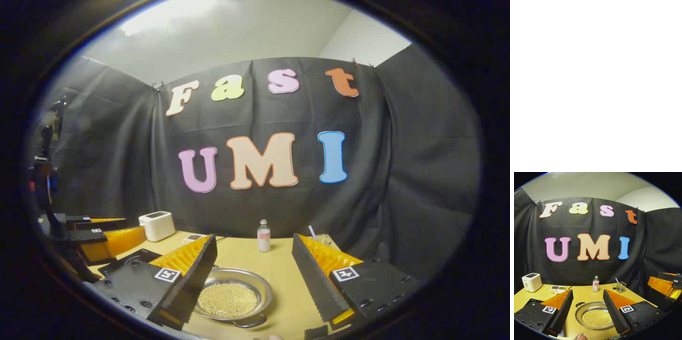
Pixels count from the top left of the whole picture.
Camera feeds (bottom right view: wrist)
1. How far from the camera would you say the bottle at pixel (595, 284) is? I need it in centimeters. Round it. Say it as you would aloud.
sixty-five centimetres
2. Find which of the small divided dish at pixel (557, 289) and the point at (565, 241) lies farther from the camera.
the point at (565, 241)
3. Based on this photo, what's the distance between the bottle at pixel (595, 284) and the white toaster at pixel (532, 282)? I need it in centimeters. Round it. Say it as you would aloud.
fifty-nine centimetres
4. Along the viewing direction, how far away is the white toaster at pixel (532, 282)? I need it in centimeters. Round it. Say it as you would aloud.
forty-one centimetres
5. So is the table at pixel (583, 293) further from the camera than 30 centimetres, would you say? True or false?
true
6. From this vantage point, how far off is the point at (650, 265)? I need it in centimeters. Round it. Say it as you would aloud.
eighty centimetres
7. What's the length of the vector from the small divided dish at pixel (557, 289) to the point at (527, 249)? I need it in centimeters. Round it. Say it as you would aloud.
sixty-four centimetres
8. Compute the depth of the point at (543, 269) in camera coordinates. I need it in centimeters. Round it. Say it as you would aloud.
sixty-seven centimetres
